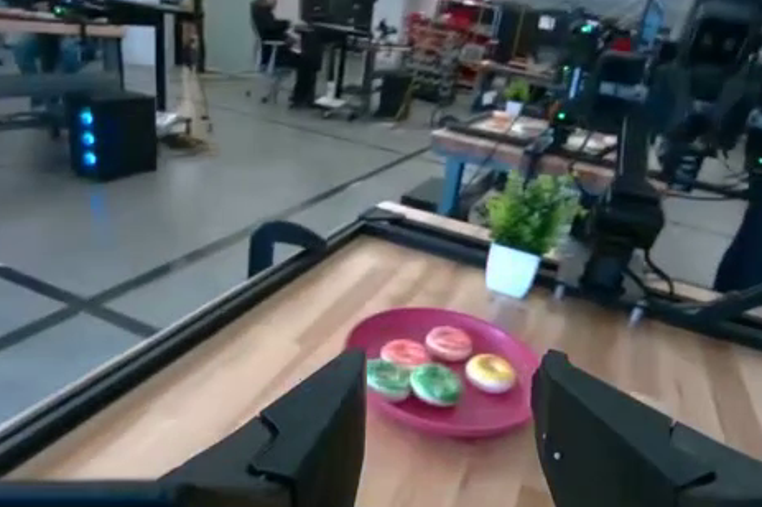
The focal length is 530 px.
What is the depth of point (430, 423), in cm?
43.4
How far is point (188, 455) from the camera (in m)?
0.39
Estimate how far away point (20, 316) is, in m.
2.04
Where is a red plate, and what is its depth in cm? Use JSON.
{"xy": [484, 415], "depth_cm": 48.3}
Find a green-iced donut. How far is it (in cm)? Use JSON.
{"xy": [433, 379], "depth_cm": 48.3}
